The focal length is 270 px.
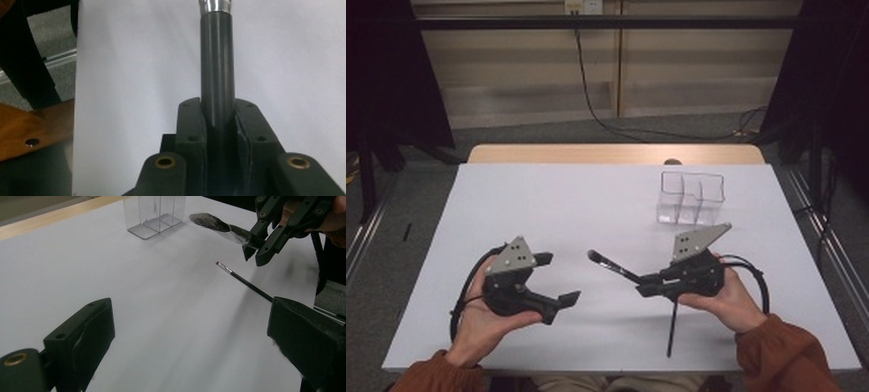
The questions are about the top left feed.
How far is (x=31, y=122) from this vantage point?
0.330 metres

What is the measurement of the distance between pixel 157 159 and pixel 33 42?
45.9 centimetres

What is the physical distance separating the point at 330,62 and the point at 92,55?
0.774ft

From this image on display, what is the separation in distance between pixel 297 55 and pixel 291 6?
0.074 meters

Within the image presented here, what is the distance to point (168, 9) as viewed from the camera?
317 mm

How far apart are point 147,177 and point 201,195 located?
0.020 m

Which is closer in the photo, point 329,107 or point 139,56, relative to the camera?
point 329,107

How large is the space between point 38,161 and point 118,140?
131mm

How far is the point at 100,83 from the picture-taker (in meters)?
0.264

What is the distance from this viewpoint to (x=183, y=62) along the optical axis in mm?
258

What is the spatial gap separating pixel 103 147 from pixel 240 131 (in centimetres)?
15.7

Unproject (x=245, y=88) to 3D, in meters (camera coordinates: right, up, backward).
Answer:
(0.063, 0.008, -0.224)

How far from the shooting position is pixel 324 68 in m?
0.219

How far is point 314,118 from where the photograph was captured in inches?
7.62

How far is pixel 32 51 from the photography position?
0.455 m

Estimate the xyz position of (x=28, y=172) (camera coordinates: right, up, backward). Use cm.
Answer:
(-14.7, -7.6, -27.7)

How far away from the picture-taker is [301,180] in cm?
6.2

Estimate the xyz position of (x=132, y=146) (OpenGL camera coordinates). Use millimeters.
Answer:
(-32, -39, -212)

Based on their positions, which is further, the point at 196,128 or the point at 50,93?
the point at 50,93

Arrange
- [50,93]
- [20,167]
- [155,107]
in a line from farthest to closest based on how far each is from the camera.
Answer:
1. [50,93]
2. [20,167]
3. [155,107]

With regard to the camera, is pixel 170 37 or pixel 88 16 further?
pixel 88 16

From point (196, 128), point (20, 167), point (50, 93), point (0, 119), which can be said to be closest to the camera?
point (196, 128)

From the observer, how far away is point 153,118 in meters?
0.225
